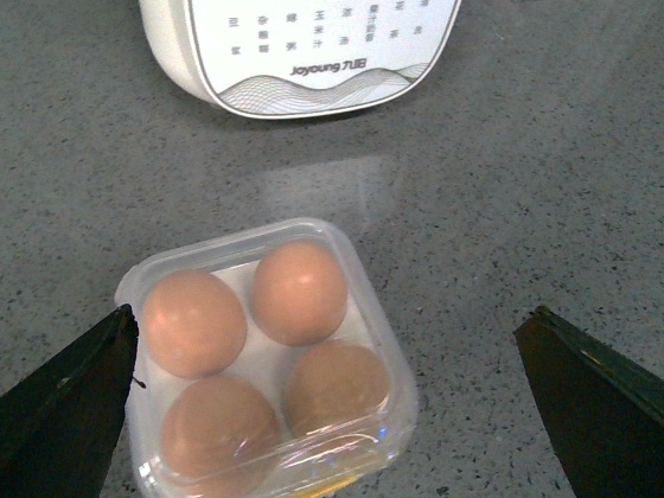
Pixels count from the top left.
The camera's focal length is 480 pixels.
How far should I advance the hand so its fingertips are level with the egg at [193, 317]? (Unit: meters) Approximately 0.056 m.
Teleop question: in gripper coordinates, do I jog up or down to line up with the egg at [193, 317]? Down.
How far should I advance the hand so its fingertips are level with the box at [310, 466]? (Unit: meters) Approximately 0.022 m.
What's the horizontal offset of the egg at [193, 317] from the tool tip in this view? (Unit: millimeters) 42 mm to the left.
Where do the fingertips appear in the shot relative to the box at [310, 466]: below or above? Above.
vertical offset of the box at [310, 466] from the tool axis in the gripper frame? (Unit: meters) 0.085 m down.
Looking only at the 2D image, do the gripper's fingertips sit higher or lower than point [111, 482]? Higher.
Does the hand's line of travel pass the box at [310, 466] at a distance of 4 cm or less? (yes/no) No.
